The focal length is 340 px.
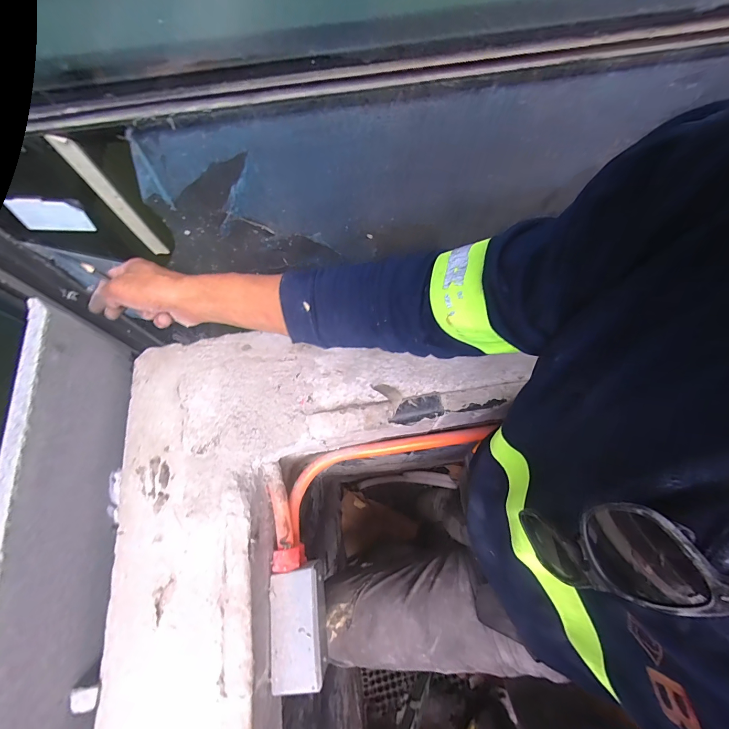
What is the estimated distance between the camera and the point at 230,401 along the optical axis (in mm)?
418

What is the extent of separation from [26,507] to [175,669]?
0.206m

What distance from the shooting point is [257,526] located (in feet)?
1.286

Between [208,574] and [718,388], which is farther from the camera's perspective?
[208,574]

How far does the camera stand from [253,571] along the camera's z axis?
1.204 feet

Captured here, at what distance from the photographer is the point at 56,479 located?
334 millimetres

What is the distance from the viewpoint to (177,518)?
1.221 feet

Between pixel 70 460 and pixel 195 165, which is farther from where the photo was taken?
pixel 195 165

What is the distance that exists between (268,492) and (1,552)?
241 mm

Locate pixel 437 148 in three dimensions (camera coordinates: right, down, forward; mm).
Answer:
(109, -325, 508)

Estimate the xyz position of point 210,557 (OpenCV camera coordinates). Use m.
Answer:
(-0.163, 0.204, 0.358)

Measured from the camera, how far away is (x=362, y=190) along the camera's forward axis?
21.28 inches

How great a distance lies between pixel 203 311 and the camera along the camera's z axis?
1.281ft

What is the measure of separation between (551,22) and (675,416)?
18.72 inches

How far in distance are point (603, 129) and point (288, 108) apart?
45.9 centimetres

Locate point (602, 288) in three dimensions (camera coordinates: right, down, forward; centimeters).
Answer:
(12.9, -4.1, 18.4)

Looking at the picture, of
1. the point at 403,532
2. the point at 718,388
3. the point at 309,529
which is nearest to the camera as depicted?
the point at 718,388

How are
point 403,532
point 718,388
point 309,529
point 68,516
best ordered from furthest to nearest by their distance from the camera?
point 403,532 → point 309,529 → point 68,516 → point 718,388

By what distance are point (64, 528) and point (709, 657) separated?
49.2 cm

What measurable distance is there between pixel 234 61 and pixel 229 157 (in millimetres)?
120

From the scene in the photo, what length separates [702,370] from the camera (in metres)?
0.153

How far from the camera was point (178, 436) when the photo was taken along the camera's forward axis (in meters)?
0.405

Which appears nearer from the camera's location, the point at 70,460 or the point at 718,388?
the point at 718,388
